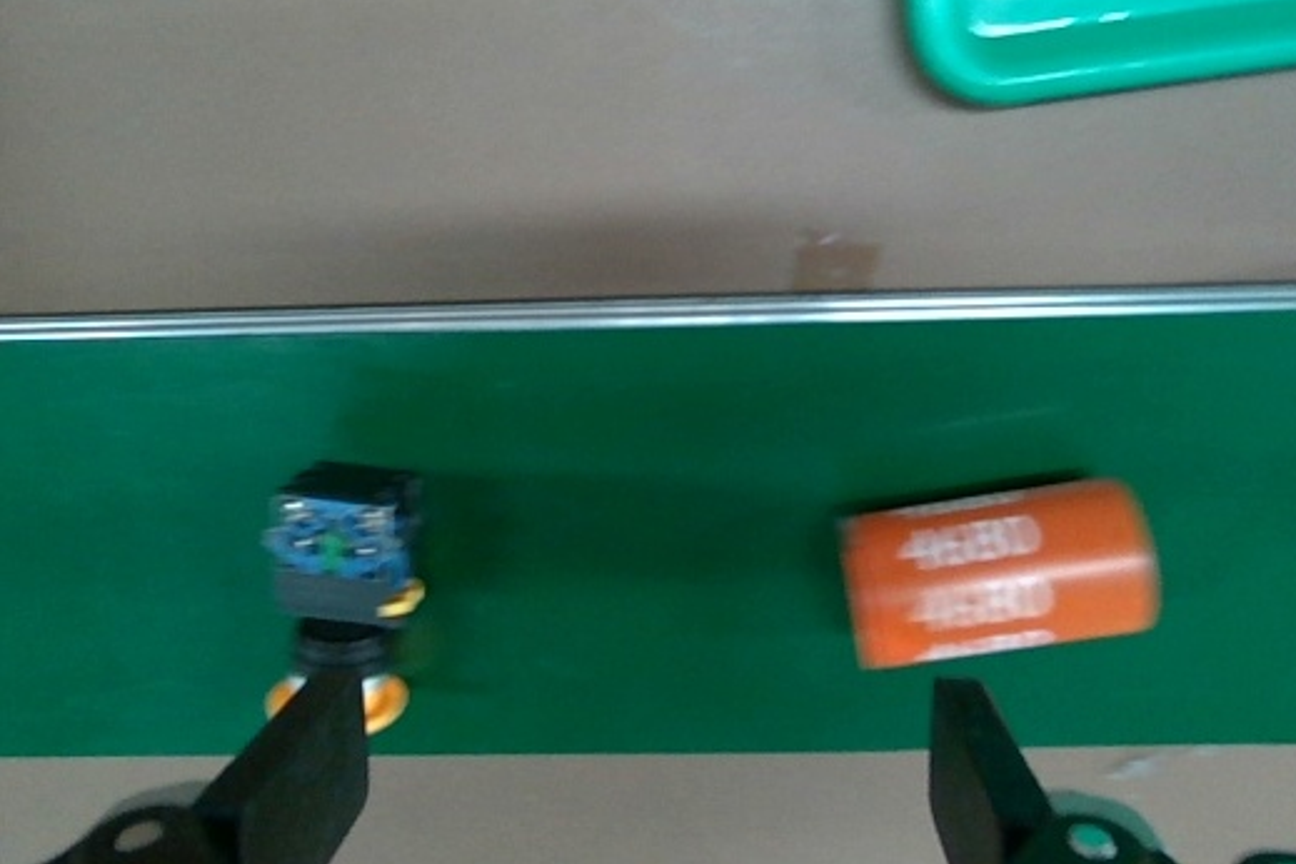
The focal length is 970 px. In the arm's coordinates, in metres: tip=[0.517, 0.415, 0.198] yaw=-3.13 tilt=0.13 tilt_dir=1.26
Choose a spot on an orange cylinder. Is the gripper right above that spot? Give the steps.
Orange cylinder: at (1000, 573)
Spot straight below the gripper: (698, 443)
Offset right in the picture ~ 0.086 m
Offset up in the picture ~ -0.029 m
Picture right, in the arm's axes = (cos(yaw), sin(yaw)) = (cos(-3.13), sin(-3.13)) = (-1.000, -0.012)
Picture up, in the arm's axes = (-sin(yaw), cos(yaw)) = (0.012, -1.000)
Move = offset right * picture right + offset up * picture up = 0.086 * (-1.000, -0.012) + (-0.029) * (0.012, -1.000) = (-0.086, 0.028) m
Goal = tip + move = (0.517, 0.415) + (-0.086, 0.028) = (0.431, 0.443) m
Length of the move = sqrt((-0.086)**2 + 0.028**2) = 0.090 m
Lined up (within 0.02 m)? 0.090 >= 0.02, so no
